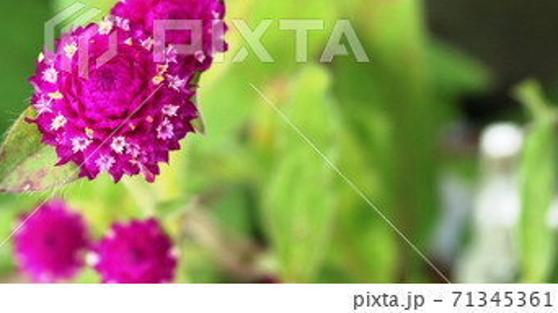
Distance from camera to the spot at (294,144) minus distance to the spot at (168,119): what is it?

around 0.073 meters

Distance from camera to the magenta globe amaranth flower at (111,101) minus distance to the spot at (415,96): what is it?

around -0.116 meters

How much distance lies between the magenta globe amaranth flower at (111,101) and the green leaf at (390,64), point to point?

around 0.122 meters

